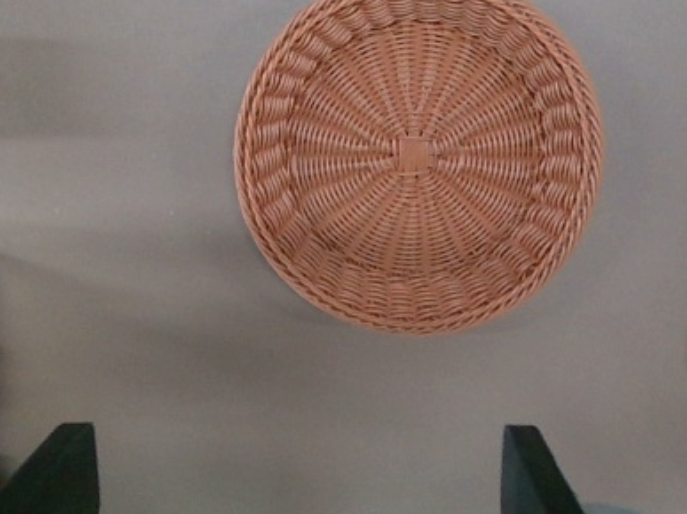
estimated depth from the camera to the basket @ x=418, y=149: 0.584 metres
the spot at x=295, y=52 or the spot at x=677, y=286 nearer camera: the spot at x=295, y=52
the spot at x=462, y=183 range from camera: 0.590 metres
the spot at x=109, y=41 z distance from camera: 0.581 metres
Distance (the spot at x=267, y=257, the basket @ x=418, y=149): 0.157 metres
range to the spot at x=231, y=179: 0.608 metres
